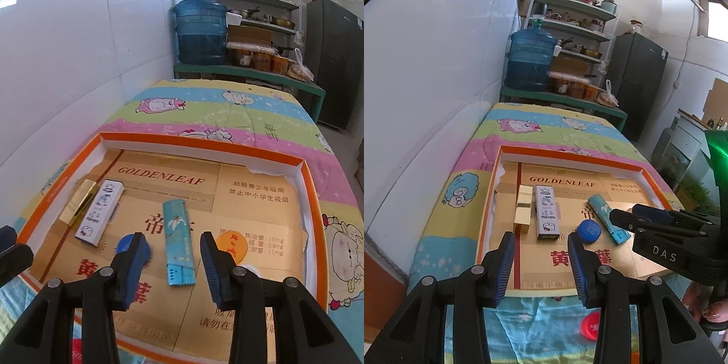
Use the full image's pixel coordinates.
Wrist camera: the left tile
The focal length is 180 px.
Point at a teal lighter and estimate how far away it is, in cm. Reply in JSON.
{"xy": [178, 244], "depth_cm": 15.0}
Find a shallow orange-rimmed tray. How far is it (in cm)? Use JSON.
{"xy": [311, 191], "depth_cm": 15.8}
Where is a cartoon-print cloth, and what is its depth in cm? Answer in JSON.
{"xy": [234, 123], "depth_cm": 31.3}
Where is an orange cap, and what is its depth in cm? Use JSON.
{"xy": [231, 246], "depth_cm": 14.3}
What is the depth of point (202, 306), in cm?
12.4
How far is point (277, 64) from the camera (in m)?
0.646
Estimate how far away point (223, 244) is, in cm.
14.4
